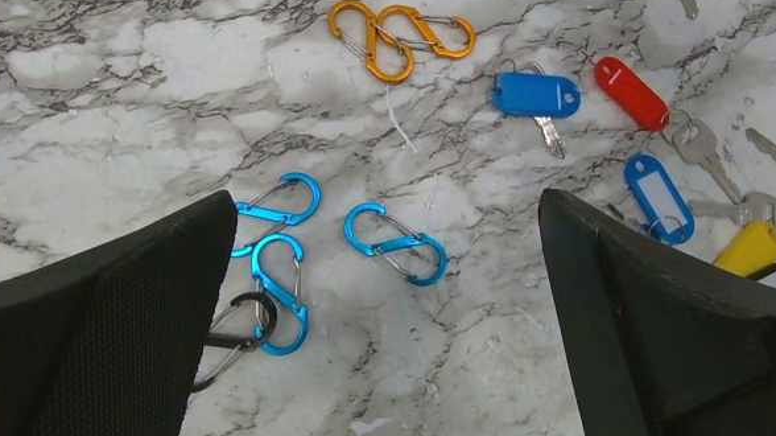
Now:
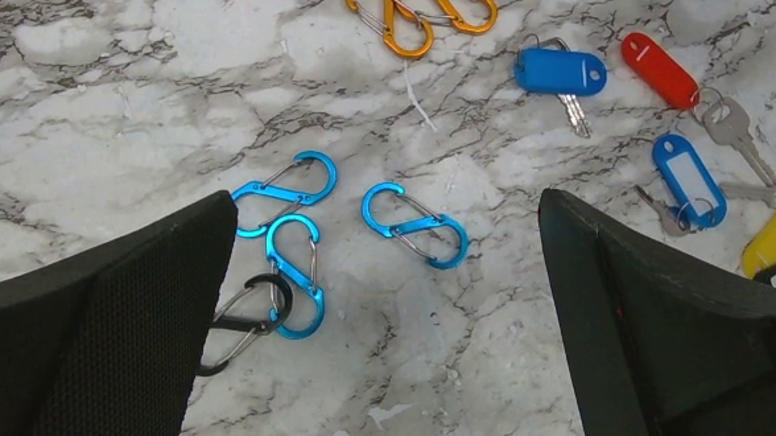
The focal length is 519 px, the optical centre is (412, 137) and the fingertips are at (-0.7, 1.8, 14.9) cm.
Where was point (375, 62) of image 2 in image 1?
[358, 86]
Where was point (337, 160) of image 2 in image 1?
[320, 181]
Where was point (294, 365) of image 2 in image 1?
[278, 381]
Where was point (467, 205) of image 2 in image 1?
[446, 224]
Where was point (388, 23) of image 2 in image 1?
[370, 48]
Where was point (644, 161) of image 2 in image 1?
[616, 181]
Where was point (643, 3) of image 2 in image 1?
[615, 28]
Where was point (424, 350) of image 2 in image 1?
[404, 365]
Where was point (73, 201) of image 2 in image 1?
[63, 222]
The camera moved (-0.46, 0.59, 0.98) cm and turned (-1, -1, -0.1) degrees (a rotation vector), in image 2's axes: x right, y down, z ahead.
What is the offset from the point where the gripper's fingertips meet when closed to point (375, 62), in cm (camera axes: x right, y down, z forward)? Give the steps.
Match in image 1: (358, 86)
Lens distortion: small
Corrected for the turn = (358, 86) rotated by (1, 1, 0.1) degrees = (367, 77)
Parallax in y = 77 − 62 = 15 px
Pixels from centre = 77 − 137 = -60 px
Depth = (focal length × move down − pixels from centre × move ahead) ÷ parallax = (519 × 0.59 − (-60) × 0.98) ÷ 15 = (306.21 − (-58.8)) ÷ 15 = 365.01 ÷ 15 = 24.3 cm
Right of the camera = (x − centre x) × depth ÷ focal length = (375 − 412) × 24.3 ÷ 519 = -1.7 cm
Down from the camera = (y − centre y) × depth ÷ focal length = (62 − 137) × 24.3 ÷ 519 = -3.5 cm
From the fingertips = (right, down, depth) − fingertips = (-1.7, -3.5, 24.3) − (-0.7, 1.8, 14.9) = (-1.0, -5.3, 9.4) cm
Between the fingers? no
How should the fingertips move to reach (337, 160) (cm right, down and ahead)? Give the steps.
Match in image 1: (320, 181)
Lens distortion: small
Corrected for the turn = (320, 181) rotated by (1, 1, 0.1) degrees = (329, 172)
Parallax in y = 172 − 160 = 12 px
Pixels from centre = 172 − 137 = 35 px
Depth = (focal length × move down − pixels from centre × move ahead) ÷ parallax = (519 × 0.59 − 35 × 0.98) ÷ 12 = (306.21 − 34.3) ÷ 12 = 271.91 ÷ 12 = 22.7 cm
Right of the camera = (x − centre x) × depth ÷ focal length = (337 − 412) × 22.7 ÷ 519 = -3.3 cm
Down from the camera = (y − centre y) × depth ÷ focal length = (160 − 137) × 22.7 ÷ 519 = 1.0 cm
From the fingertips = (right, down, depth) − fingertips = (-3.3, 1.0, 22.7) − (-0.7, 1.8, 14.9) = (-2.6, -0.8, 7.8) cm
Between the fingers? no
